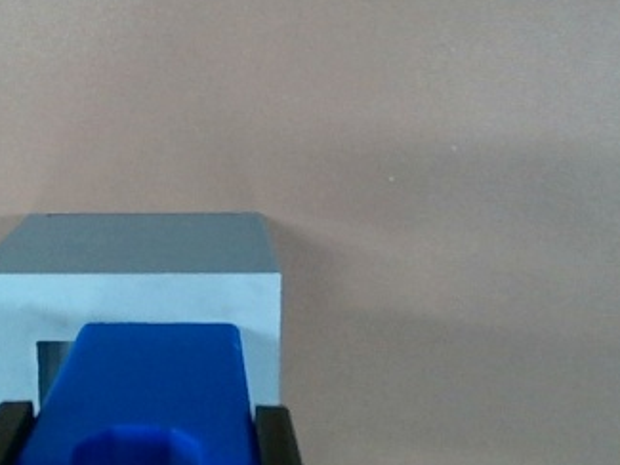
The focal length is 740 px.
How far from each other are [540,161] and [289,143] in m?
0.097

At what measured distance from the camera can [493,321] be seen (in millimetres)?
308

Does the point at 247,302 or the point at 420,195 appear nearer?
the point at 247,302

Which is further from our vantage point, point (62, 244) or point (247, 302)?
point (62, 244)

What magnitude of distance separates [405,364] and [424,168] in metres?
0.079

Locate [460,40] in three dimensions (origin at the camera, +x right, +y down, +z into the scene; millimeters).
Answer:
(55, -72, 279)

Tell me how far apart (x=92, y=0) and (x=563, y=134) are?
0.184 meters

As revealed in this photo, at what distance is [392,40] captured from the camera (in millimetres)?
275

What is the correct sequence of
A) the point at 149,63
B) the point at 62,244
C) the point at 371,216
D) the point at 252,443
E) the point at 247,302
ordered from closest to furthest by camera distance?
the point at 252,443
the point at 247,302
the point at 62,244
the point at 149,63
the point at 371,216

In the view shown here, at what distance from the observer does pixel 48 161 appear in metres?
0.266

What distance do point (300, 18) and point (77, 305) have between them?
135mm

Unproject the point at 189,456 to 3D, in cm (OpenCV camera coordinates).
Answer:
(-2.4, 4.4, 14.5)

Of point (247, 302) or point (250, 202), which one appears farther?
point (250, 202)

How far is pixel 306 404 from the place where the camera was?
1.000ft

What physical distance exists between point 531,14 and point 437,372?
5.64 inches

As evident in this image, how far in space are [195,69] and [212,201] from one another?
0.050 meters

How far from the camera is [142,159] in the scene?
0.891 feet

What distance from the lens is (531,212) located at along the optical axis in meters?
0.299

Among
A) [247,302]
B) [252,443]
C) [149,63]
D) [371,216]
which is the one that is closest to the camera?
[252,443]

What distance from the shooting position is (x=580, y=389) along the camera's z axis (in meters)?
0.320

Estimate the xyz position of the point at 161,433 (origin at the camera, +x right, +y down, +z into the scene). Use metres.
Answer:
(-0.030, 0.040, 0.148)

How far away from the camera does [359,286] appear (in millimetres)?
296

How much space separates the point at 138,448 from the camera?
0.147 m
